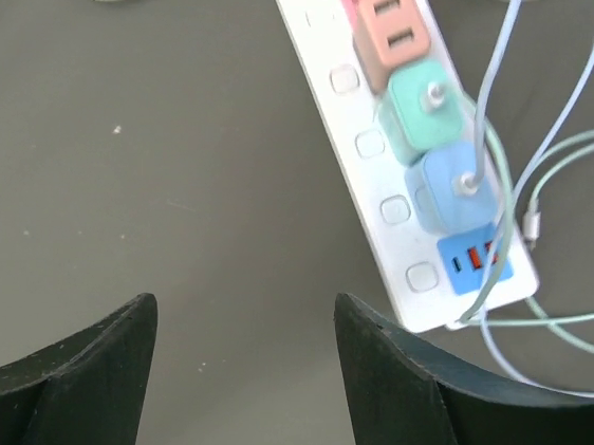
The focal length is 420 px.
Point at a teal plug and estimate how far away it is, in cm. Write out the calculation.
Position in the image: (419, 111)
Edge pixels: (398, 69), (437, 147)
Size in pixels = √((437 − 398)² + (147 − 69)²) = 87 px
True size ≈ 4.3 cm
Depth = focal length × true size ÷ size in pixels = 420 × 4.3 ÷ 87 = 20.8 cm
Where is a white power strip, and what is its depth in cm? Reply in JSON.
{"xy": [426, 301], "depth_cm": 24.3}
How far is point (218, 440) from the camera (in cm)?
29.5
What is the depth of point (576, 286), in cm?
25.6
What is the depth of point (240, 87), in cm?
28.7
